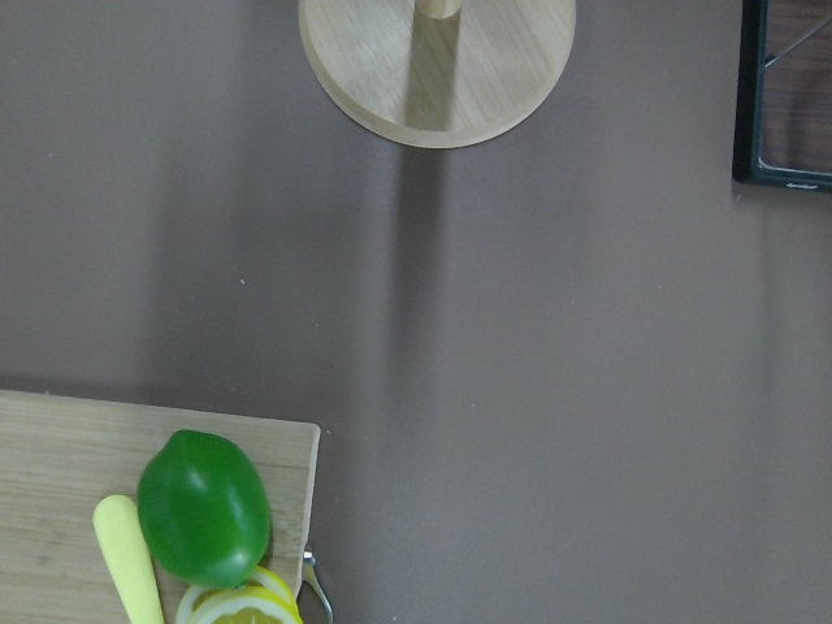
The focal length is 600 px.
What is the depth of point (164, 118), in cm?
32.6
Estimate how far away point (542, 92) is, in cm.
32.8
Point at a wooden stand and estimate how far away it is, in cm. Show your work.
Pixel: (429, 72)
Endpoints: (316, 74), (560, 74)
Span in the image = 560 - 316 = 244 px
Physical span ~ 13.3 cm
Depth = focal length * physical span / span in the image = 600 * 13.3 / 244 = 32.7 cm
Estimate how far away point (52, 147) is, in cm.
32.3
